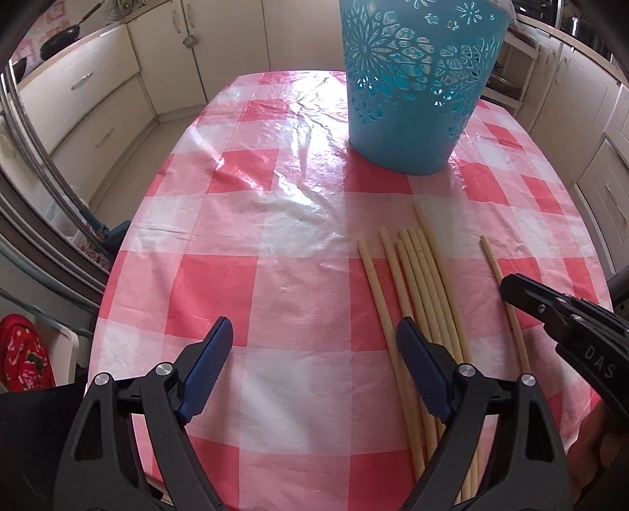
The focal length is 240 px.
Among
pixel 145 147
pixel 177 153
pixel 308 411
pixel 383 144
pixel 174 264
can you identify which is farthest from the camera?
pixel 145 147

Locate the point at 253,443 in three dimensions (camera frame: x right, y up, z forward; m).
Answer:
(-0.030, -0.095, 0.093)

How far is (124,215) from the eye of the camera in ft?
2.506

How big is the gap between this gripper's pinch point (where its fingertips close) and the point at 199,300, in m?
0.069

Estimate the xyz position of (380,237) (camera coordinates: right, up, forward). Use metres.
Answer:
(0.045, 0.012, 0.156)

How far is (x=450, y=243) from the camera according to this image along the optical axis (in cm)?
15.2

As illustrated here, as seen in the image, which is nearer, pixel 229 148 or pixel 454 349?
pixel 454 349

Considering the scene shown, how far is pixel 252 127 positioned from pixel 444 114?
0.188 metres

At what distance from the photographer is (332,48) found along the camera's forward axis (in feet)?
2.509

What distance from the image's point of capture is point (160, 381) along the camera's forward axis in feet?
0.201

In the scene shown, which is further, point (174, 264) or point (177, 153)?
point (177, 153)

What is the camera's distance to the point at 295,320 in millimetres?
129

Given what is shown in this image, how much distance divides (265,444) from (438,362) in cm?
9.1

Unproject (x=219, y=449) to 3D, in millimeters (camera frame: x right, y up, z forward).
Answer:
(-48, -101, 89)

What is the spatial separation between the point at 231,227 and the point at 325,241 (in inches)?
2.60

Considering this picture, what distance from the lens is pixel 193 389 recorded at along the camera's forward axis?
6.9cm

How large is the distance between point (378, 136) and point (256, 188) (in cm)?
10.4

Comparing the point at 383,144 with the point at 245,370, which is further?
the point at 383,144

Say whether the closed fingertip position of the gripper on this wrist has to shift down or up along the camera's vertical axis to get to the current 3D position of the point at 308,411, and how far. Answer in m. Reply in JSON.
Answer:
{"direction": "down", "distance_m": 0.043}

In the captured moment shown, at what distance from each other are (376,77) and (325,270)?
0.133 meters

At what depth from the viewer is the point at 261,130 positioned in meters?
0.223

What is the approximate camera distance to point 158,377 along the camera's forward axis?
2.47 inches

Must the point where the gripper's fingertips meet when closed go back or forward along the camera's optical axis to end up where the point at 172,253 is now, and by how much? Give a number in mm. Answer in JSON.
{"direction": "forward", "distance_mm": 20}

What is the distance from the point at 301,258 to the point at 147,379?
4.29 inches

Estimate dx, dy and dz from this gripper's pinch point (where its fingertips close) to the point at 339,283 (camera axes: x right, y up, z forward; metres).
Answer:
(0.016, 0.018, 0.009)

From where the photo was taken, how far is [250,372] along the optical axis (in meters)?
0.114

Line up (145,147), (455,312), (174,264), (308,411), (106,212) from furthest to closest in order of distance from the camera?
(145,147), (106,212), (174,264), (455,312), (308,411)
